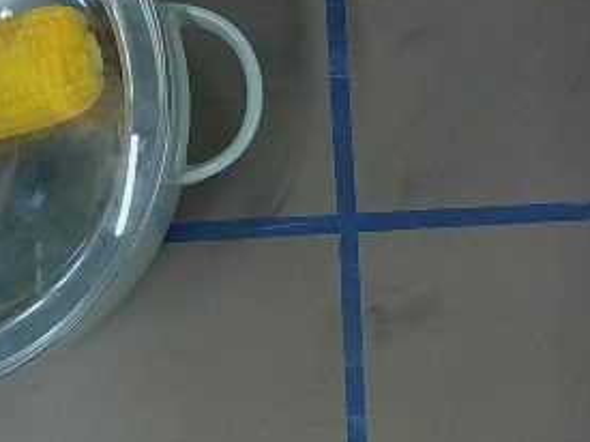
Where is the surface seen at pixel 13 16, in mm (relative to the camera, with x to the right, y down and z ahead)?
(-121, -88, 421)

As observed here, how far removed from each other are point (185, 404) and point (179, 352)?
0.027 m

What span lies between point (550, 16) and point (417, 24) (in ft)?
0.229

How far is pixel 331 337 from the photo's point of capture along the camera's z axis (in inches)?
20.45

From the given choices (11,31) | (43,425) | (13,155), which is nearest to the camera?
(11,31)

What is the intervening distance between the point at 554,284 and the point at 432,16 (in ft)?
0.506

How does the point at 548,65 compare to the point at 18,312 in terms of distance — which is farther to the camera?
the point at 548,65

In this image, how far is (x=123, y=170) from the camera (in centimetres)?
38.4

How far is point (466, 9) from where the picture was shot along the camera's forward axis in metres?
0.525

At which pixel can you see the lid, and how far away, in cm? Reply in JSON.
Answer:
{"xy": [9, 271], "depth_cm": 44.5}

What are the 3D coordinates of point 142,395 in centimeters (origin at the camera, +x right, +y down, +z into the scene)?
(-7.9, 9.1, 51.1)

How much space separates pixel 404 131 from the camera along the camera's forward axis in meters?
0.522

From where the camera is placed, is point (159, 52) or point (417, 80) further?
point (417, 80)

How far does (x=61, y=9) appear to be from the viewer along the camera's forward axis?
1.374ft

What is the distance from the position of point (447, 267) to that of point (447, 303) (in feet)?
0.063

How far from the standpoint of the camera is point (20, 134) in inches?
17.59

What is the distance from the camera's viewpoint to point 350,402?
0.520 m

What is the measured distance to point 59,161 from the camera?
17.35 inches
